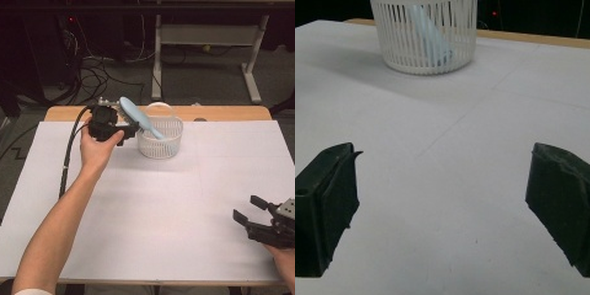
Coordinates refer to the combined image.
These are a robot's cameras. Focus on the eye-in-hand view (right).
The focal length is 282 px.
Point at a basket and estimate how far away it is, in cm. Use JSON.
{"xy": [405, 39], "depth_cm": 31.6}
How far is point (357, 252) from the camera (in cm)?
16.3
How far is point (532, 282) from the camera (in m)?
0.140
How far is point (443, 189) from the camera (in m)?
0.194
